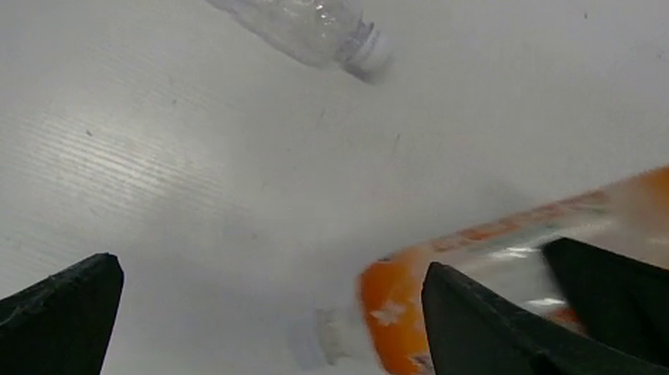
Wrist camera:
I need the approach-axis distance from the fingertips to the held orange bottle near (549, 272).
Estimated 53 millimeters.
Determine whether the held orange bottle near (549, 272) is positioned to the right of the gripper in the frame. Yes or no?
Yes.
